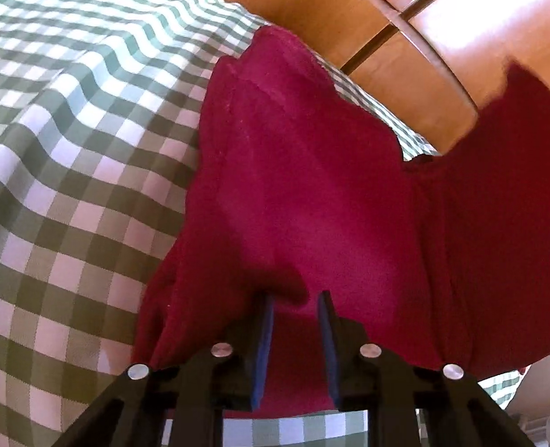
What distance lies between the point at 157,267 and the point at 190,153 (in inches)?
2.93

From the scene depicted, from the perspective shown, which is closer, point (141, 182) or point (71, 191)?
point (71, 191)

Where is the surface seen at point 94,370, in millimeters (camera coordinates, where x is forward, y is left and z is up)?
(79, 72, -57)

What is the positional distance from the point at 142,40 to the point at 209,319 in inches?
8.27

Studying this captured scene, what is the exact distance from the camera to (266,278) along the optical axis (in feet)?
0.377

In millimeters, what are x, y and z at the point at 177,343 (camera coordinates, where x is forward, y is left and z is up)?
(89, 36, -44)

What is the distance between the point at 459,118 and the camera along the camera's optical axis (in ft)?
1.580

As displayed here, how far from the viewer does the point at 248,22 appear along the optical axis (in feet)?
0.898

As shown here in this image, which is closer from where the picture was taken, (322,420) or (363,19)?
(322,420)

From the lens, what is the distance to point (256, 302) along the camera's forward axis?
106 millimetres

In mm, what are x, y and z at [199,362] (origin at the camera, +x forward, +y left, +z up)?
(69, 22, -39)

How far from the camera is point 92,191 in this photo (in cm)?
11.3

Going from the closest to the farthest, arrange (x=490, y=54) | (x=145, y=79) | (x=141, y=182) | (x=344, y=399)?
1. (x=344, y=399)
2. (x=141, y=182)
3. (x=145, y=79)
4. (x=490, y=54)

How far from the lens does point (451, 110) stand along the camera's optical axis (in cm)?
46.7

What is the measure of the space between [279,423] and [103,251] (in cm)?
11.7

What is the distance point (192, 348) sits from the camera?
0.090m

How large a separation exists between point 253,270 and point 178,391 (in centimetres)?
6.0

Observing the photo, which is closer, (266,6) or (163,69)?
(163,69)

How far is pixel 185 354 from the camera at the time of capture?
8.8 cm

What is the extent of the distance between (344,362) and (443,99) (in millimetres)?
585

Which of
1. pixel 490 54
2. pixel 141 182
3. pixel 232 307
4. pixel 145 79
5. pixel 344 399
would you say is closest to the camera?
pixel 344 399

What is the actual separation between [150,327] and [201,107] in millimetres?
144

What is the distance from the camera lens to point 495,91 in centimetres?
39.5
